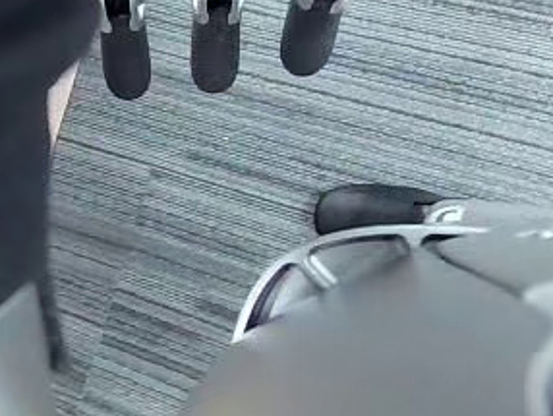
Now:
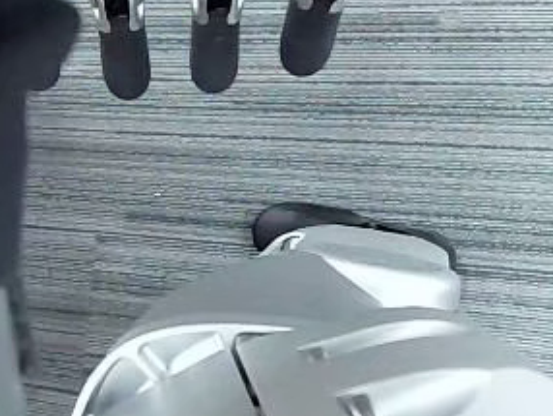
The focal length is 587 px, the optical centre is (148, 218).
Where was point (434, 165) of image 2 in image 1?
[536, 169]
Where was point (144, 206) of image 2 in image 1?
[209, 147]
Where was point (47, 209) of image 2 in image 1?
[103, 129]
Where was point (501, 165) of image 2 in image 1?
out of view
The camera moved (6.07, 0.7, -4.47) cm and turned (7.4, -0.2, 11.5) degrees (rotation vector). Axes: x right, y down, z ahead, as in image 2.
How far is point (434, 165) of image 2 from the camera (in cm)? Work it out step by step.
Match in image 1: (536, 169)
Lens distortion: small
Without the rotation = (536, 169) rotated by (-7.4, 0.2, -11.5) degrees = (525, 168)
Disparity in x = 525 - 434 = 91 px
Pixels from centre = 525 - 148 = 377 px
Depth = (focal length × move right - pixels from centre × move ahead) / disparity = (587 × 6.07 - 377 × (-4.47)) / 91 = (3563.09 - (-1685.19)) / 91 = 5248.28 / 91 = 57.7 cm
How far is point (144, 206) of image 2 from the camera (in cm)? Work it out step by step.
Match in image 1: (209, 147)
Lens distortion: small
Without the rotation = (209, 147) rotated by (-7.4, 0.2, -11.5) degrees = (203, 212)
Disparity in x = 203 - 144 = 59 px
Pixels from centre = 203 - 148 = 55 px
Depth = (focal length × move right - pixels from centre × move ahead) / disparity = (587 × 6.07 - 55 × (-4.47)) / 59 = (3563.09 - (-245.85)) / 59 = 3808.94 / 59 = 64.6 cm
